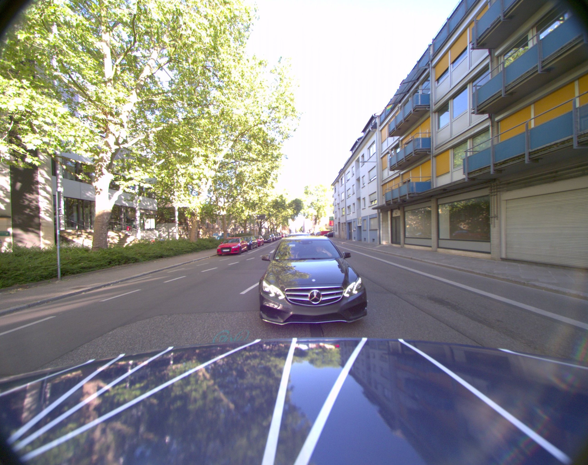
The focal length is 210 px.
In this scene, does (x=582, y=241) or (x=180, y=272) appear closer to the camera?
(x=582, y=241)

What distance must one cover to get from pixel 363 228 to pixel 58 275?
2651 cm

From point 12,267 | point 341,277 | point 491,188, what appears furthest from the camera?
point 491,188

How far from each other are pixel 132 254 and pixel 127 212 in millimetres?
25592

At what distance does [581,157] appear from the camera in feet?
19.7

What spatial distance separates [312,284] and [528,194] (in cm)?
989

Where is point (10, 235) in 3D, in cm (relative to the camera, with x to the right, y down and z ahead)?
(-1659, 3, 1202)

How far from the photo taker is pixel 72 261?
8.37 m

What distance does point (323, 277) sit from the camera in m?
3.71

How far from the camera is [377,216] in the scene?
21.3m

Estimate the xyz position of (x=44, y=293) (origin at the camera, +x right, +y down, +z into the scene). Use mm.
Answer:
(-7841, 1841, 6467)

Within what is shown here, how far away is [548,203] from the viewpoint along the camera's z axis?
7.17 metres

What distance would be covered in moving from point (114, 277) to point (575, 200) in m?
16.9

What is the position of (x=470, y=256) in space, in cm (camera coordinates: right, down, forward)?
(888, 109, 1044)

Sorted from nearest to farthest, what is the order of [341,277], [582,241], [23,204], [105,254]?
[341,277]
[582,241]
[105,254]
[23,204]

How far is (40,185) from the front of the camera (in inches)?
532

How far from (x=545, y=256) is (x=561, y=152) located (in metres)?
3.80

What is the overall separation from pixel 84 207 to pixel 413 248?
3127 cm

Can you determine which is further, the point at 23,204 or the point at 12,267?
the point at 23,204

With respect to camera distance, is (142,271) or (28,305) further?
(142,271)

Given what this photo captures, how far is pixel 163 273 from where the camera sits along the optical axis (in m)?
10.1

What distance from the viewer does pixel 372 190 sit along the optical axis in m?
23.3

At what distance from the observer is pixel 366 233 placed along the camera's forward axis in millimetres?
26018
